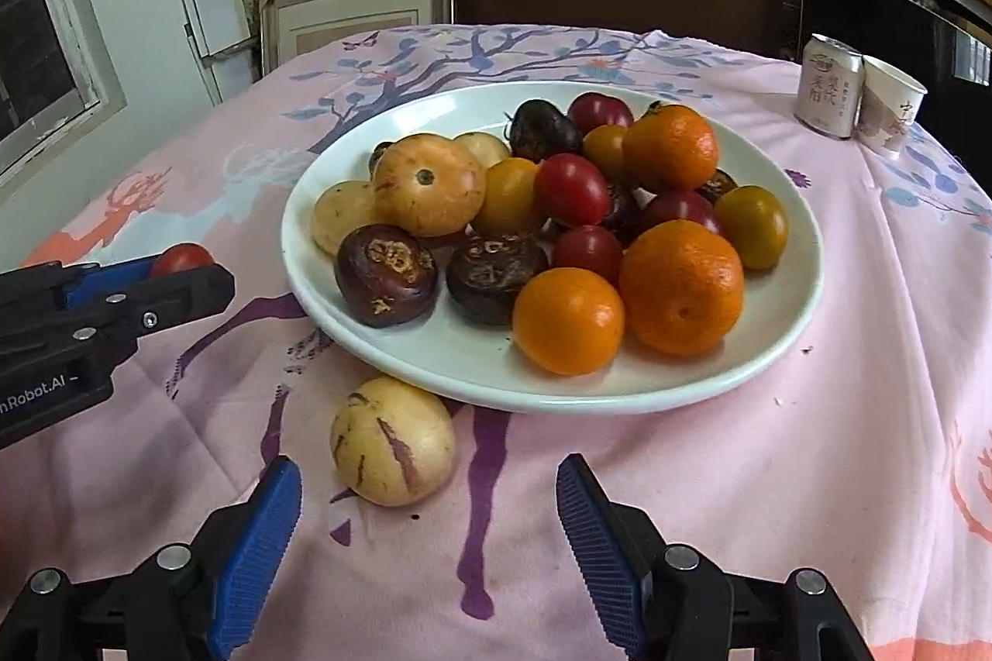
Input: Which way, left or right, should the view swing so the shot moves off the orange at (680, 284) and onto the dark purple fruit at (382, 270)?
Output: Left.
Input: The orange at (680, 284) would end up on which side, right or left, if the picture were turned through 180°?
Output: Left.
